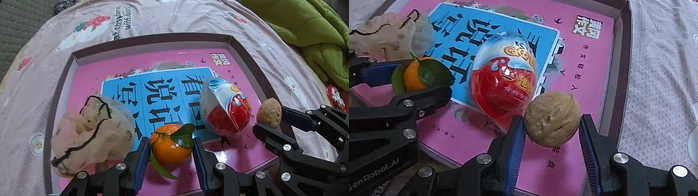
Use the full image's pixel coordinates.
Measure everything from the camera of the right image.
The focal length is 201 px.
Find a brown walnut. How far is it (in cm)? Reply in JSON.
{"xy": [552, 118], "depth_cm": 10.4}
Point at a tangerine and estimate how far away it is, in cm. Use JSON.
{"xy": [415, 76], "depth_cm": 12.3}
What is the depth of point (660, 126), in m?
0.162
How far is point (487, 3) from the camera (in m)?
0.229
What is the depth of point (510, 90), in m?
0.123
